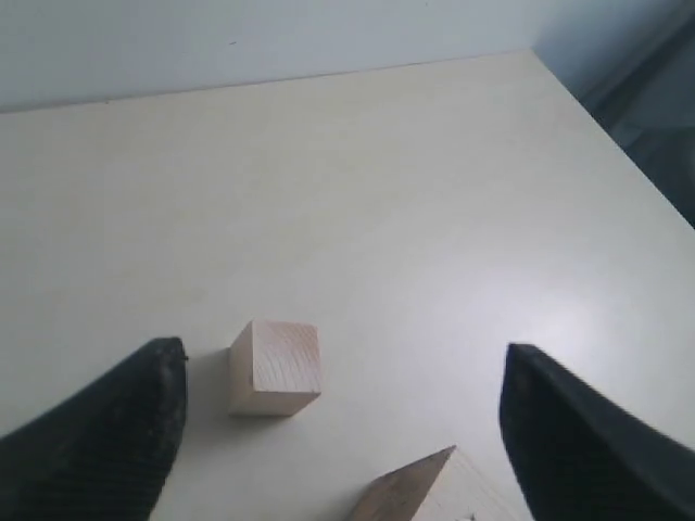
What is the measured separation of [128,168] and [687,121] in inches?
59.68

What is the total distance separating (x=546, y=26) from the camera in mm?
719

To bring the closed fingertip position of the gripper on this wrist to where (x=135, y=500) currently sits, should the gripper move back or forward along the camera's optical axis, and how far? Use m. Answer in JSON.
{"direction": "back", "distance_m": 0.025}

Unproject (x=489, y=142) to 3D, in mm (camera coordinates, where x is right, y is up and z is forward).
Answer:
(158, 103, 589)

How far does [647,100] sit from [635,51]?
301mm

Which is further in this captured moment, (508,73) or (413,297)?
(508,73)

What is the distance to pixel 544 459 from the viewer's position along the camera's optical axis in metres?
0.10

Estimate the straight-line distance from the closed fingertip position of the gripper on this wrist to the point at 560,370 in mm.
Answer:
43

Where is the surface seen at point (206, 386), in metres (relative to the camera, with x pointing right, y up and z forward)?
(-0.076, -0.082, 0.294)

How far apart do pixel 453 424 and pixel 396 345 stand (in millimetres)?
63

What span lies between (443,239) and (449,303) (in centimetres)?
6.5

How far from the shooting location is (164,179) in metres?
0.36

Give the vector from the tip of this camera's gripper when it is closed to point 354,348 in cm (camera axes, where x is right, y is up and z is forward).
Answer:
(0.4, -4.3, 23.4)

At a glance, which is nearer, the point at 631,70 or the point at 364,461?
the point at 364,461

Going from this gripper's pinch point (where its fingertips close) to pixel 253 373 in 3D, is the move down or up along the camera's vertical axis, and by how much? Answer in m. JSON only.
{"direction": "down", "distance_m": 0.037}

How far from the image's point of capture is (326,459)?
30.4 cm

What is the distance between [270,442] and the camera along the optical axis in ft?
0.96

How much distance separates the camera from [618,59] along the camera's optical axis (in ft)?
3.43

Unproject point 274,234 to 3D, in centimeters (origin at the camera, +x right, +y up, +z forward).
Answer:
(-5.0, 0.1, 37.5)

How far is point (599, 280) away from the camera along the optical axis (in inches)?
21.25

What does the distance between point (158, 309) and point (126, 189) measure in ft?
0.28

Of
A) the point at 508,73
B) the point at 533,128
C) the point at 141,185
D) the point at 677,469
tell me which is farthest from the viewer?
the point at 508,73

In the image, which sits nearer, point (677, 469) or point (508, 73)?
point (677, 469)

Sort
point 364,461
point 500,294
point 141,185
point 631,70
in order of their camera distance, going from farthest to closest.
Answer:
point 631,70
point 500,294
point 141,185
point 364,461

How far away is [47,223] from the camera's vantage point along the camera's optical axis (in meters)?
0.30

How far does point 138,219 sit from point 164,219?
1.6cm

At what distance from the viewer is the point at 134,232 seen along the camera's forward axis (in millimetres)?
326
